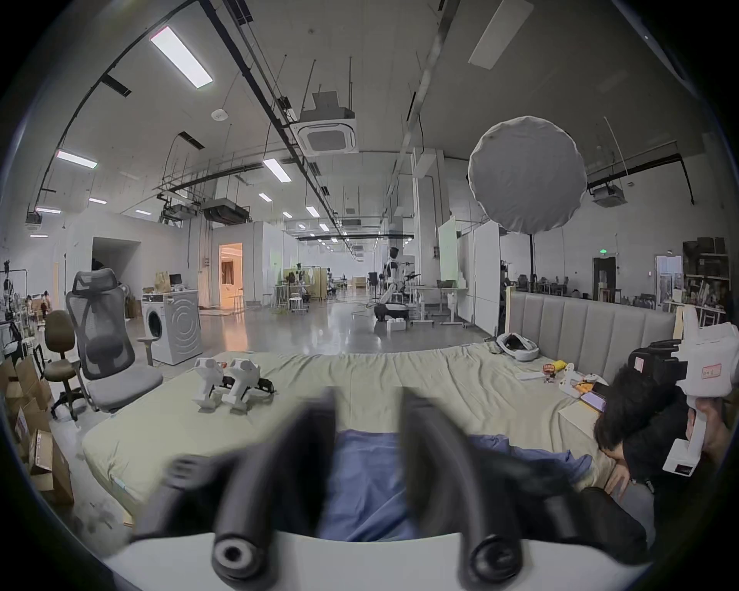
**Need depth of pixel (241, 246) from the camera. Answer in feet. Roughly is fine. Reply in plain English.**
It's roughly 22 ft from the lens.

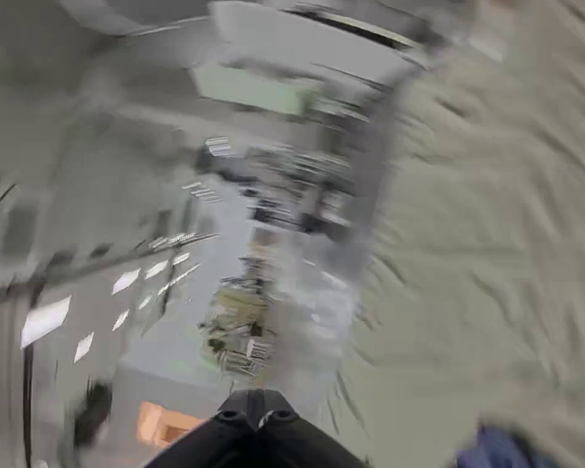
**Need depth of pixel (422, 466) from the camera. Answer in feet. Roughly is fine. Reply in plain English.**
It's roughly 2 ft from the lens.

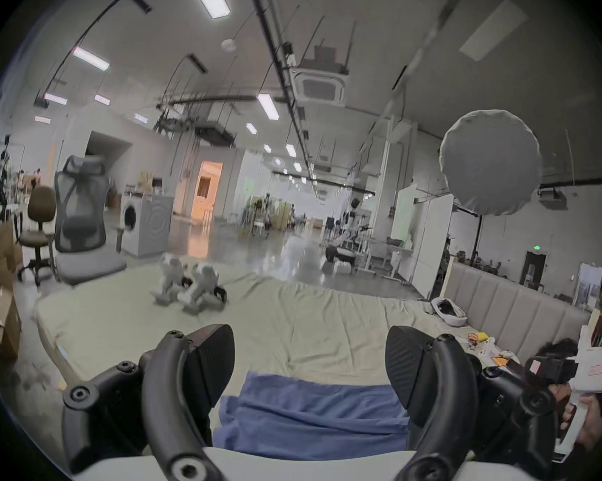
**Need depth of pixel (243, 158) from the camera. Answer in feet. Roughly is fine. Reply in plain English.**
It's roughly 22 ft from the lens.

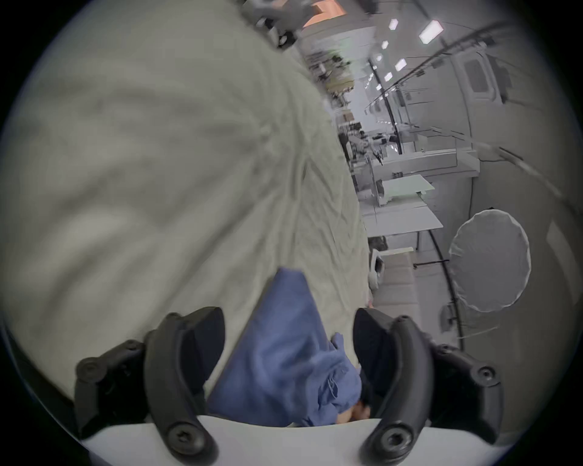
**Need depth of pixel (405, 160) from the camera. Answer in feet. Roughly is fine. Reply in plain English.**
It's roughly 15 ft from the lens.

